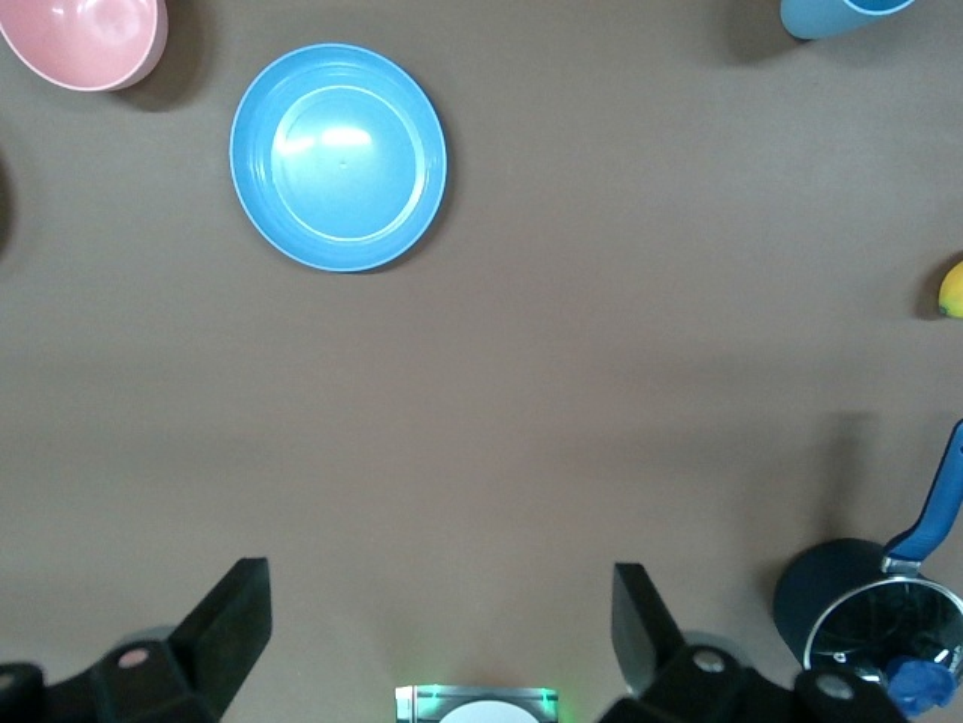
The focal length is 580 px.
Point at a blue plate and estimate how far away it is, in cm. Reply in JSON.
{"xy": [339, 161], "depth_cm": 54.9}
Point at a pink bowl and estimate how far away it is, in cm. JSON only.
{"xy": [82, 44], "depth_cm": 52.3}
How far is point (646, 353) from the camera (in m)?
0.597
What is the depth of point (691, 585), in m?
0.663
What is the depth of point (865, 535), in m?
0.646
